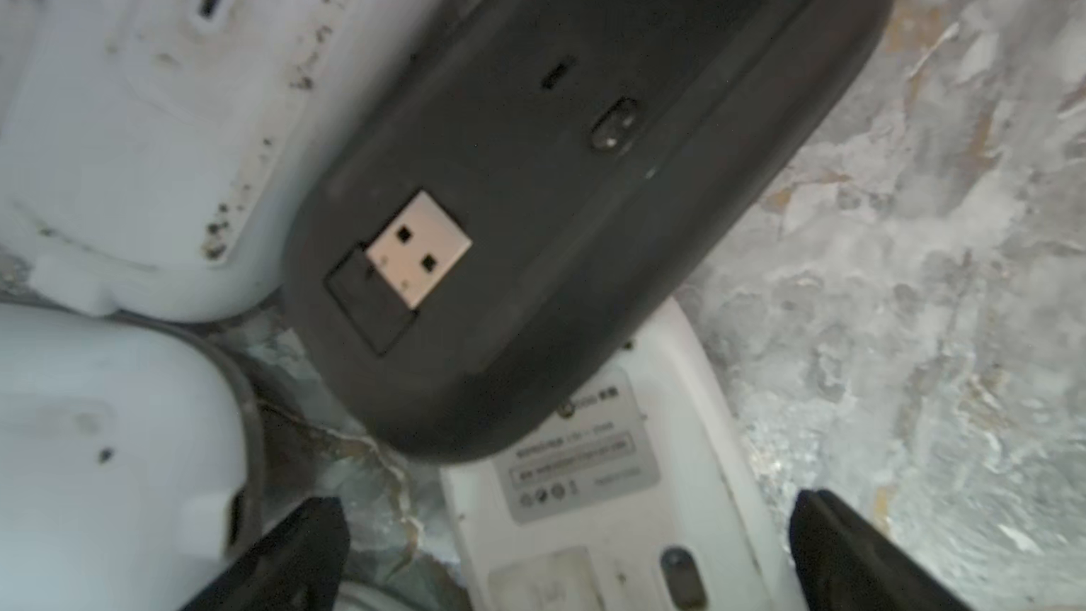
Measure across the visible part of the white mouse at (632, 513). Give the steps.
Real span: about 5.3 cm
Endpoints: (462, 568), (753, 475)
Apparent span = sqrt((753 - 462)^2 + (568 - 475)^2) = 305 px
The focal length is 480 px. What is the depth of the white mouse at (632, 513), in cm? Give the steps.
Distance = focal length * real span / apparent span = 480 * 5.3 / 305 = 8.3 cm
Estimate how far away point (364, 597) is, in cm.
11.0
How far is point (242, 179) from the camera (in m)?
0.075
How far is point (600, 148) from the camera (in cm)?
7.1
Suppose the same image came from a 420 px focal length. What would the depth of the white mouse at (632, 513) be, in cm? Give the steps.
Distance = focal length * real span / apparent span = 420 * 5.3 / 305 = 7.3 cm
